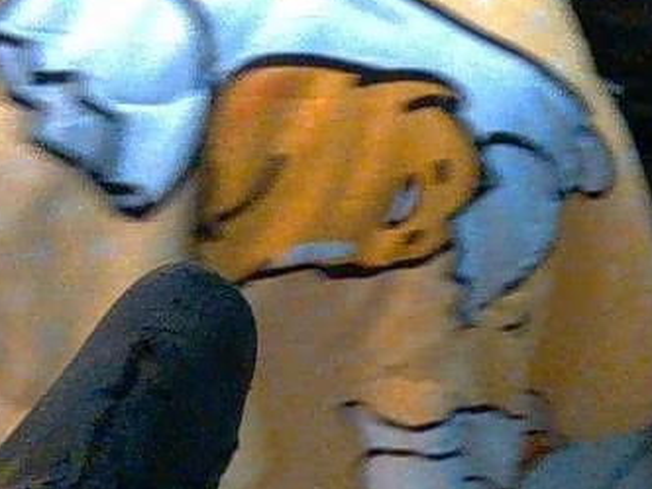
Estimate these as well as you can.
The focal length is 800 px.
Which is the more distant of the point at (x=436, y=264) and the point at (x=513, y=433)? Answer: In this photo, of the point at (x=436, y=264) and the point at (x=513, y=433), the more distant one is the point at (x=513, y=433).
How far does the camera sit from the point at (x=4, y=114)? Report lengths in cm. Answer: The camera is separated from the point at (x=4, y=114) by 36.8 cm.
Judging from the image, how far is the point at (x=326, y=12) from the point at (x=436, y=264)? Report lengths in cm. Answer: Measured in 3D, the distance from the point at (x=326, y=12) to the point at (x=436, y=264) is 13.5 cm.
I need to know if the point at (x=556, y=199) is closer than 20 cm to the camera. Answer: no
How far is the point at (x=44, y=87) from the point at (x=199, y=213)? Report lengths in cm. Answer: The Euclidean distance from the point at (x=44, y=87) to the point at (x=199, y=213) measures 8.5 cm.
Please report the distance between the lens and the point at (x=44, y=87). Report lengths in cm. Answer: The point at (x=44, y=87) is at a depth of 36.6 cm.
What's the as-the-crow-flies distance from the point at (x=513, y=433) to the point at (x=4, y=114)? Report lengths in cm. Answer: The point at (x=513, y=433) and the point at (x=4, y=114) are 35.9 cm apart.
